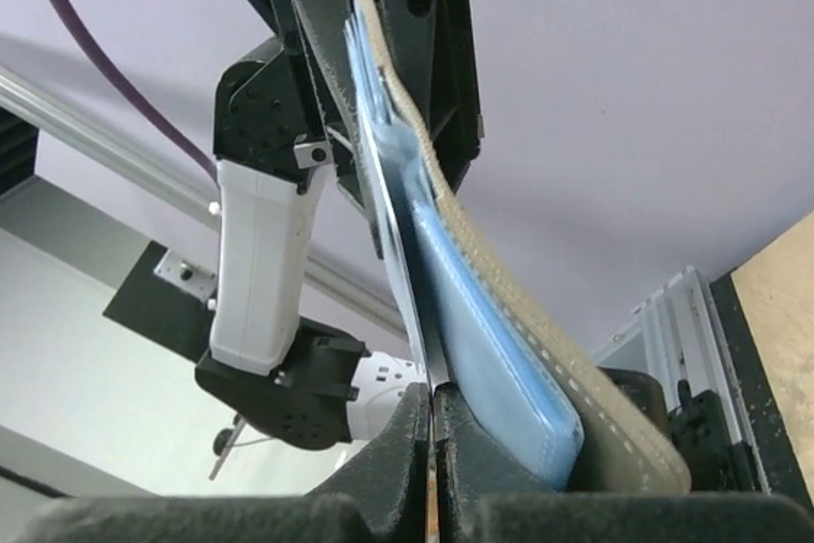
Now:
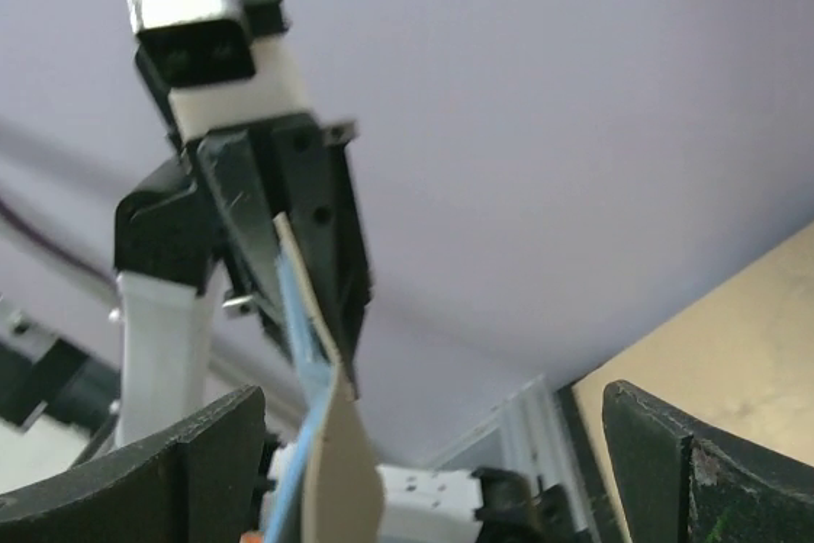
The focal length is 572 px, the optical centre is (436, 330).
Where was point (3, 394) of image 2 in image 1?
[181, 335]
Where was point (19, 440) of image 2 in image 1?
hidden
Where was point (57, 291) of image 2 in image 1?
[203, 234]
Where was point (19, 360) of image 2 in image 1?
[192, 302]
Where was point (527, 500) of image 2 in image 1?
[656, 407]
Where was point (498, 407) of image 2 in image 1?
[641, 310]
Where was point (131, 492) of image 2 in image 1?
on the gripper
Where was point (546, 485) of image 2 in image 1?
[693, 392]
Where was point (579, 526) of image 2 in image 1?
[734, 438]
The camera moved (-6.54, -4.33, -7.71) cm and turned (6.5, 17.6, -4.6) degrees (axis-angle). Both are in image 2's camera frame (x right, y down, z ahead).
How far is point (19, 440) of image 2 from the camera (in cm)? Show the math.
Same point in image 1: hidden, so can't triangulate
Depth by eye ≈ 249.4 cm
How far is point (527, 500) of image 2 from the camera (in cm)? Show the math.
Same point in image 1: (656, 407)
Lens distortion: small
Corrected for the turn = (656, 407) rotated by (-6.5, -17.6, 4.6) degrees = (464, 478)
Disparity in x = 464 - 527 = -63 px
Pixels from centre = 464 - 436 = 28 px
Depth = (focal length · move right - pixels from centre · move ahead) / disparity = (572 · (-6.54) - 28 · (-7.71)) / (-63) = (-3740.88 - (-215.88)) / (-63) = -3525 / (-63) = 56.0 cm
